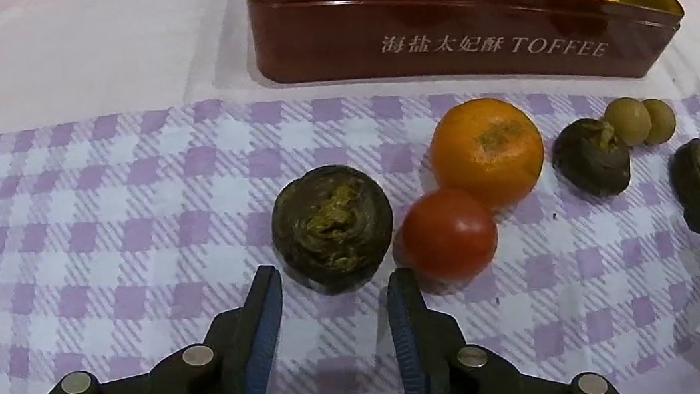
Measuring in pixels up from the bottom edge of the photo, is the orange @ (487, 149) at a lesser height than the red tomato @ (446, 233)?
No

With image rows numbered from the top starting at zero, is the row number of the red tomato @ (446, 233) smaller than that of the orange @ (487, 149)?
No

